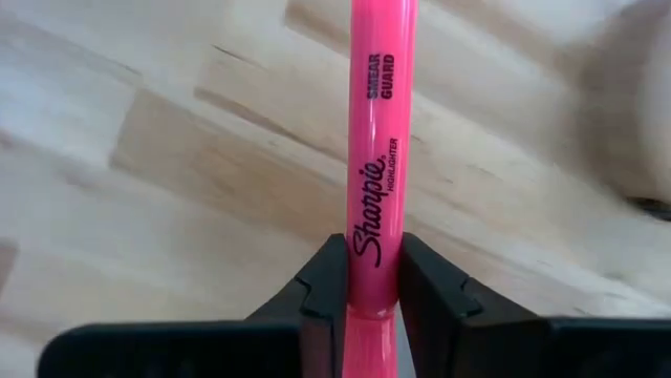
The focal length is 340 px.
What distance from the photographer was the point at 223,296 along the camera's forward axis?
16.2 cm

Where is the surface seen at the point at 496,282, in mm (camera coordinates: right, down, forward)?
(88, 53, 192)

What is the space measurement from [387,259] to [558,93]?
160mm

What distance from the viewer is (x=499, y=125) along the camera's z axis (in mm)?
181

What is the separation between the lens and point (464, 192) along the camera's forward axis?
18.1cm

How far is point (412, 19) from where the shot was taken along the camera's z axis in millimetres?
86

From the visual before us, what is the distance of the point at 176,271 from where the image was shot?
6.14 inches

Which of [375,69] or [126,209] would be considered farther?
[126,209]

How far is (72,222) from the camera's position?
14.5cm

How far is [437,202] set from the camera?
7.03 inches

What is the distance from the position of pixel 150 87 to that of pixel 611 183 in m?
0.252

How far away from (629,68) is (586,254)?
106 mm

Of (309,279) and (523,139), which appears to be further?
(523,139)

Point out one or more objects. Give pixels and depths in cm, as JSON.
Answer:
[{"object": "pink highlighter", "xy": [380, 125], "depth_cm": 8.5}]

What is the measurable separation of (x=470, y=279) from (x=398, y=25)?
6.2 centimetres

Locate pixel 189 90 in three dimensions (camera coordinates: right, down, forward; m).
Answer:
(-0.067, -0.043, 0.148)

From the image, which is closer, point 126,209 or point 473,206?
point 126,209

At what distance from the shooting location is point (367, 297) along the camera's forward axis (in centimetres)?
9.2
